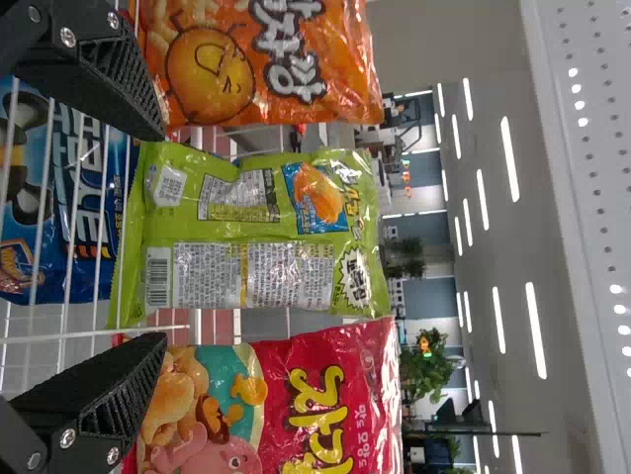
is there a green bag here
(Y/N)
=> Y.
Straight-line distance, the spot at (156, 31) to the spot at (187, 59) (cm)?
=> ~4.3 cm.
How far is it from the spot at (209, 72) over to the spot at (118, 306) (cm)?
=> ~20.8 cm.
